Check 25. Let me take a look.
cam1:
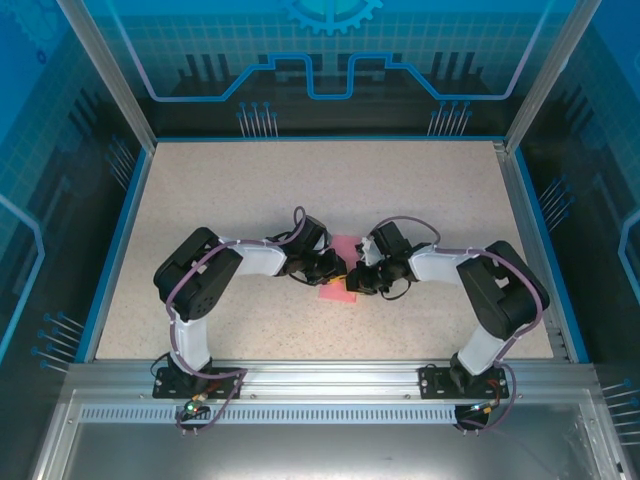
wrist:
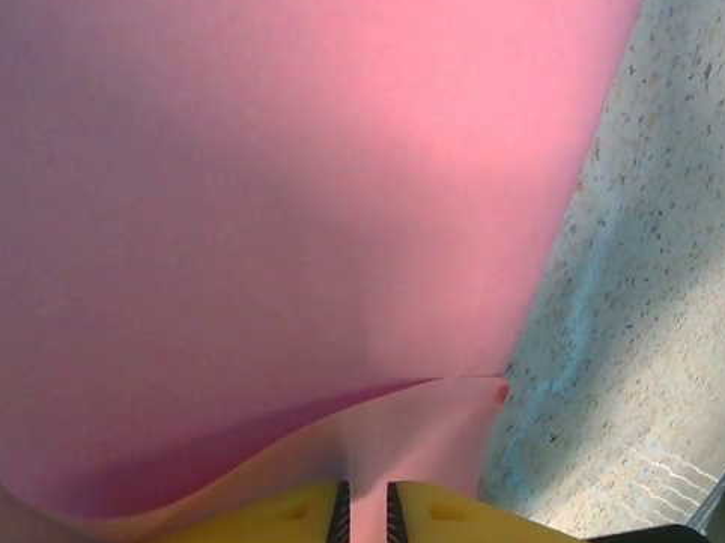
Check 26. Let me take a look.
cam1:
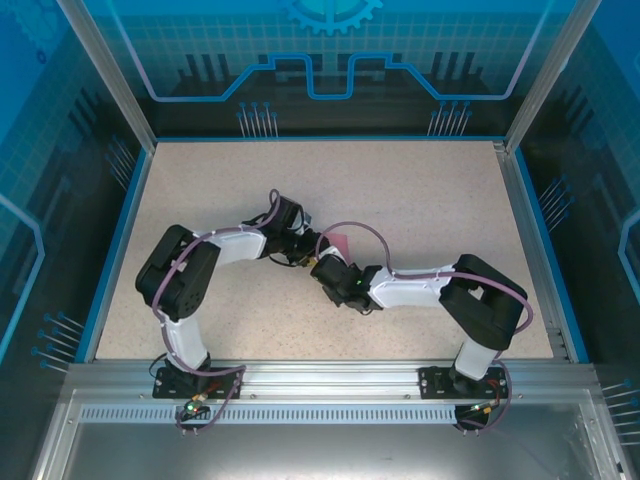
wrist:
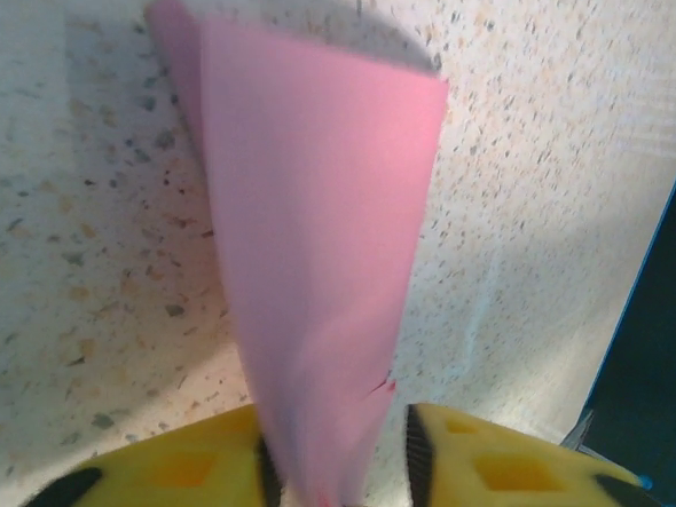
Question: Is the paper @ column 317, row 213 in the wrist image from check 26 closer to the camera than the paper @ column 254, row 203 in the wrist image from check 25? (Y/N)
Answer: N

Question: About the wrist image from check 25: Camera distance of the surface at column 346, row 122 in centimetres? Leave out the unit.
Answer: 6.8

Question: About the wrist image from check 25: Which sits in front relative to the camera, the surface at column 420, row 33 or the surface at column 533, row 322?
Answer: surface at column 420, row 33

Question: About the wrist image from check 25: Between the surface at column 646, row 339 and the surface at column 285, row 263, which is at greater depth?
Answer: surface at column 646, row 339

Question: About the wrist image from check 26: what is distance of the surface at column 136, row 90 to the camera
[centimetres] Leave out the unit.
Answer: 7.5

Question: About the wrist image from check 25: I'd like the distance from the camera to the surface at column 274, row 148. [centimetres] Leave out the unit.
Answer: 6.2

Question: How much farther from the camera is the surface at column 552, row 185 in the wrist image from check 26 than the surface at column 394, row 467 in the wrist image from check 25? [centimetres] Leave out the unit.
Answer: 12.5

